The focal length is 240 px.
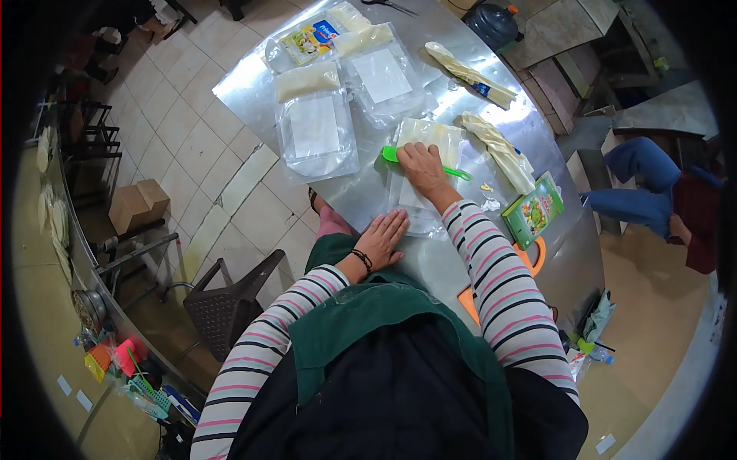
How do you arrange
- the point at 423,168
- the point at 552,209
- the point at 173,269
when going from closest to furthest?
the point at 423,168 < the point at 552,209 < the point at 173,269

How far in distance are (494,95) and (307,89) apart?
0.433m

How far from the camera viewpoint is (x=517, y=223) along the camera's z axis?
50.8 centimetres

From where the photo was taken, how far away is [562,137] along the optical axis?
1.166 meters

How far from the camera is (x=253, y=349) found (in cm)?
22.6

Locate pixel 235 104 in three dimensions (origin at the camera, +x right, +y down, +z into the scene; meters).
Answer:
(-0.303, -0.297, 0.390)

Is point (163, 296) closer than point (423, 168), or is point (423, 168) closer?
point (423, 168)

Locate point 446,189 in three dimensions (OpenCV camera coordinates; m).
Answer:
(0.135, -0.092, 0.415)

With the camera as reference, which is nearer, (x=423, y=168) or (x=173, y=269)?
(x=423, y=168)

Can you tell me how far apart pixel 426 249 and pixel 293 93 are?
45.5 centimetres

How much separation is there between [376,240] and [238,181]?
984 mm

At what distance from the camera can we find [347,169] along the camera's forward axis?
0.451 meters

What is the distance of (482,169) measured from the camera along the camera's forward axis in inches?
19.55

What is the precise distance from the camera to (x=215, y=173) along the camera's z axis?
103.1 centimetres

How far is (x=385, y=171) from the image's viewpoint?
47.4 cm

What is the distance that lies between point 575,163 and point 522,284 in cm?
128.6

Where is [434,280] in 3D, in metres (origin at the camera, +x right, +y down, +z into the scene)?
(0.147, 0.098, 0.545)

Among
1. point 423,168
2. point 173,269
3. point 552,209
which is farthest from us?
point 173,269

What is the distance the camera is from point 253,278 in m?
0.974

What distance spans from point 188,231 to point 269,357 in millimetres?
1325

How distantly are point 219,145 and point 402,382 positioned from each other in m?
1.338

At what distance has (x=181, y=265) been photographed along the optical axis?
112.5 centimetres
